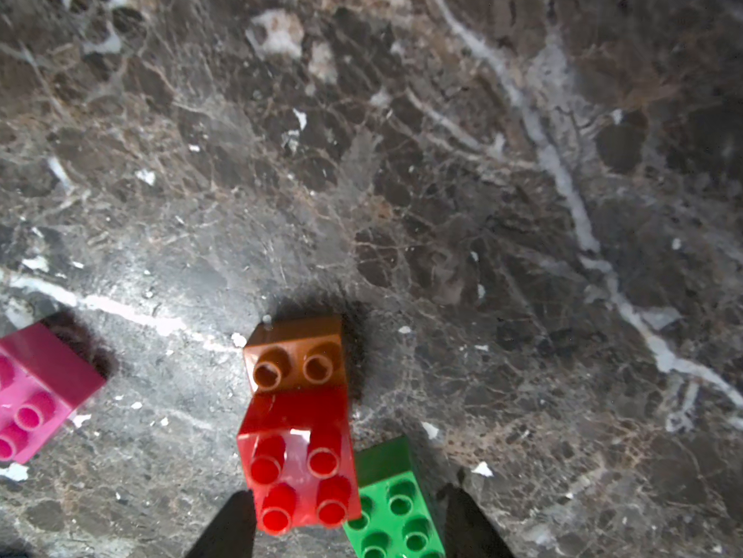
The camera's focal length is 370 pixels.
Operator: Which of these is closer to the viewer: the orange-red brick at <297, 456> or the green brick at <398, 536>?
Robot: The orange-red brick.
Operator: To grasp the orange-red brick at <297, 456>, what opening width is needed? (in centimetres)
Robot: Approximately 3.0 cm.
Operator: Depth estimate for the brown-orange brick at <296, 352>, please. (in centimetres)
Robot: Approximately 11.8 cm.
Operator: Distance of the brown-orange brick at <296, 352> relative to the orange-red brick at <297, 456>? (in centimetres)
Robot: Approximately 2.9 cm.
